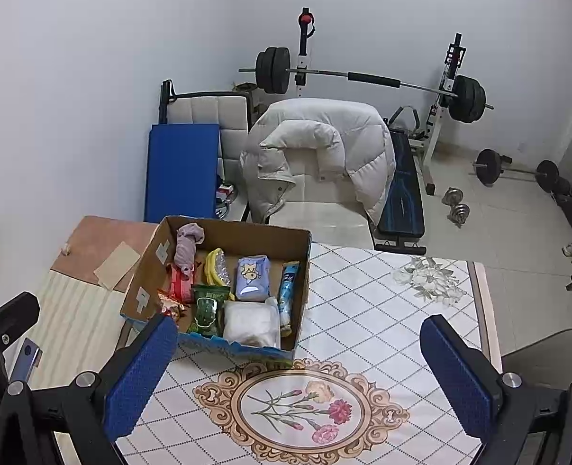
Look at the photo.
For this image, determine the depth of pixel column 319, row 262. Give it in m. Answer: ~0.7 m
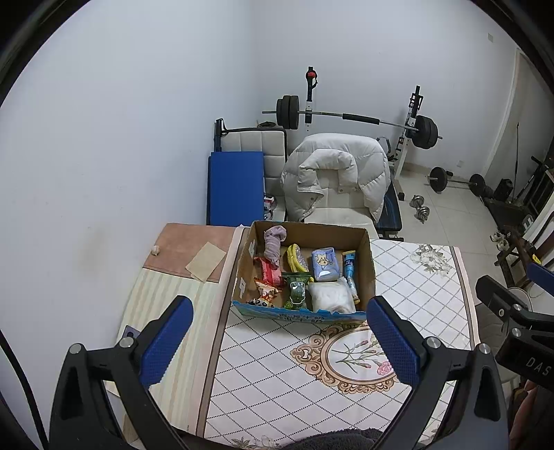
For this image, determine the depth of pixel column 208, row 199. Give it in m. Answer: ~1.1 m
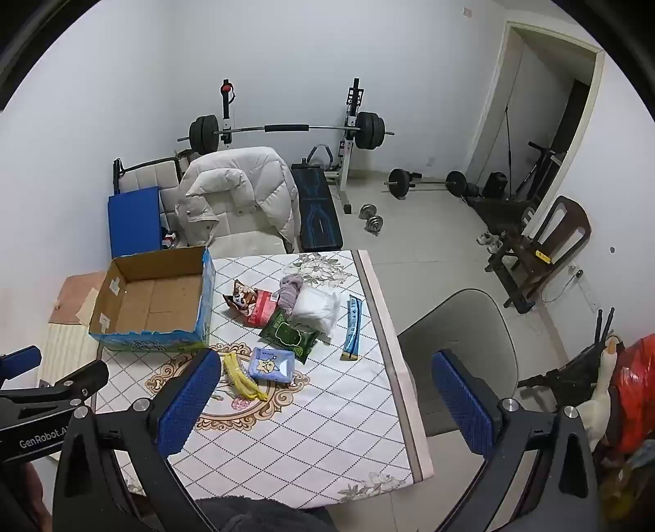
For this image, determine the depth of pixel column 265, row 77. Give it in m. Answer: ~1.4 m
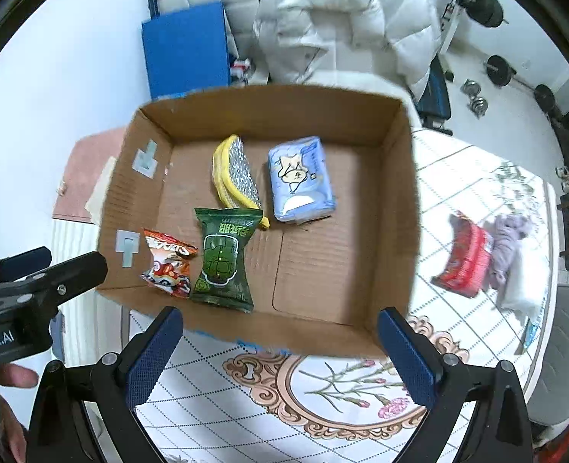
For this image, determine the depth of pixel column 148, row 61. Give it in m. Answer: ~0.5 m
